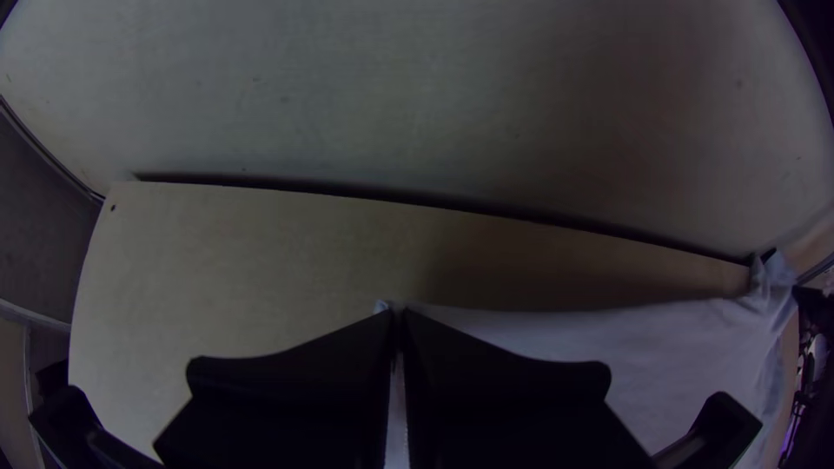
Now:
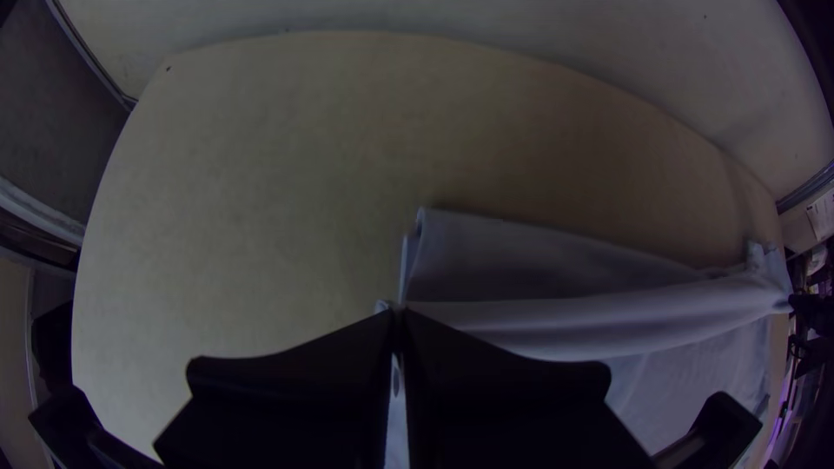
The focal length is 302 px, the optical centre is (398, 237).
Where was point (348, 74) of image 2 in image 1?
[316, 303]
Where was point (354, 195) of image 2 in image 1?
out of view
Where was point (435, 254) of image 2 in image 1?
out of view
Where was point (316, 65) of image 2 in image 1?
[271, 274]
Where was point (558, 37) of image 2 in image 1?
[628, 194]
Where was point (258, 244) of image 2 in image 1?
out of view
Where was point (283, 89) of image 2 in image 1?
[230, 317]
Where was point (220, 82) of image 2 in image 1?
[158, 267]
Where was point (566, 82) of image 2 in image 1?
[625, 268]
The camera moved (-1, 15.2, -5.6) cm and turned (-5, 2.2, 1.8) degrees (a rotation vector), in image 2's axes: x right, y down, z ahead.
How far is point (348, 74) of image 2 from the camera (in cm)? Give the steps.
Match in image 1: (316, 303)
Lens distortion: too large to triangulate
Depth: about 21.0 cm
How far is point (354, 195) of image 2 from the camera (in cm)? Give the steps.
Match in image 1: out of view, so can't triangulate
Depth: about 17.9 cm
